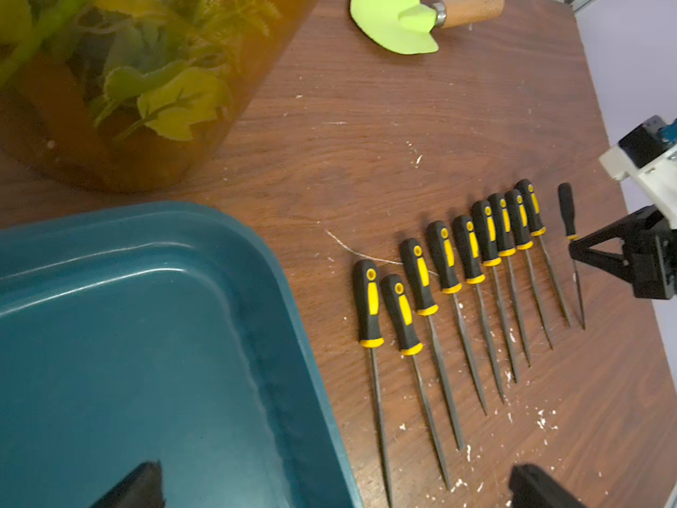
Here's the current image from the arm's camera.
Taking 140 mm as the threshold, is the spot at pixel (391,385) beyond it from the camera?
A. No
B. Yes
B. Yes
From this vantage point, how far off is the spot at pixel (502,111)?
A. 915 mm
B. 446 mm
B. 446 mm
what is distance of the spot at pixel (441,77) to the camera
A. 1376 mm
B. 2585 mm
C. 390 mm
D. 733 mm
C. 390 mm
